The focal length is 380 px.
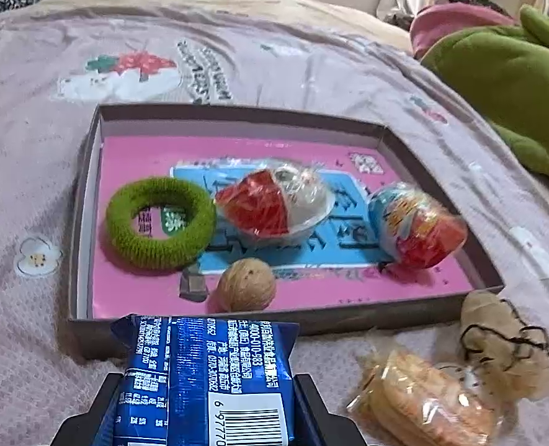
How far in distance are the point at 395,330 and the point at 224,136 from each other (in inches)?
9.00

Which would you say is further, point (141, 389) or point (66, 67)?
point (66, 67)

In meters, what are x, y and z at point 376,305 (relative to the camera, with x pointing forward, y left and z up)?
(0.212, -0.059, -0.045)

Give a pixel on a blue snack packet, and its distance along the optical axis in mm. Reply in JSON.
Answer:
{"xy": [203, 405], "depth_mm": 94}

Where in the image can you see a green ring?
(160,223)

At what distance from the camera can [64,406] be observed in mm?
145

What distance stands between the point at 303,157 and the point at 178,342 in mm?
278

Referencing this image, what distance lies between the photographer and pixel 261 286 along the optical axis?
20.4cm

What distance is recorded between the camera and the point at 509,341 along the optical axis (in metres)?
0.17

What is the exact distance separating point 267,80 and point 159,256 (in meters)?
0.35

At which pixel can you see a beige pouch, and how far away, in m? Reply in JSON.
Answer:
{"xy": [510, 349], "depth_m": 0.168}

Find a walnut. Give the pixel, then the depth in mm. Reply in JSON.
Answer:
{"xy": [247, 285], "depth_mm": 201}

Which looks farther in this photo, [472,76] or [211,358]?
[472,76]

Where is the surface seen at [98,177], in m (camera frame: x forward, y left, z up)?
(0.274, 0.134, 0.039)

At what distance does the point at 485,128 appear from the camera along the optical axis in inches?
22.80

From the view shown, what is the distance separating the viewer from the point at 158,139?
1.078 feet

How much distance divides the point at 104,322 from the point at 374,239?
214mm

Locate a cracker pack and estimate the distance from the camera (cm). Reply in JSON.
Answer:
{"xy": [427, 411], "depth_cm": 16.5}

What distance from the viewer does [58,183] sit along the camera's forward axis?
0.26 m

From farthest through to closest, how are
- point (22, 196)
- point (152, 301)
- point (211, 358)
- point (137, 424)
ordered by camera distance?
point (22, 196), point (152, 301), point (211, 358), point (137, 424)

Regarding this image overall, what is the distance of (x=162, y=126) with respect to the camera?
0.33 meters

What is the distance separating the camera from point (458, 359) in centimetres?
23.0
